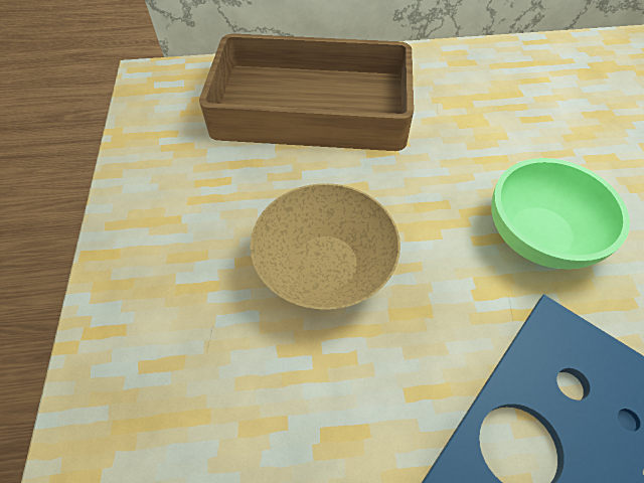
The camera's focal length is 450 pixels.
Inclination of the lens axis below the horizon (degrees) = 57°
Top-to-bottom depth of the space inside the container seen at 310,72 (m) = 0.03 m
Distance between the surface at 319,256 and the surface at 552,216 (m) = 0.20 m
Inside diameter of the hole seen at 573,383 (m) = 0.02 m
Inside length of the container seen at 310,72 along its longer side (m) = 0.18 m
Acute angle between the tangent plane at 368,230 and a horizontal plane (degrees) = 46°
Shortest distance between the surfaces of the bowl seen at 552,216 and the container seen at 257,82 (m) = 0.09 m
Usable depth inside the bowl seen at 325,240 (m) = 0.03 m
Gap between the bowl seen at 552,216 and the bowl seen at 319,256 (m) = 0.08 m
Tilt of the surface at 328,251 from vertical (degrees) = 90°
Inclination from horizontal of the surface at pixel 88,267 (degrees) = 0°
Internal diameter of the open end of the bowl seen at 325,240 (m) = 0.11 m
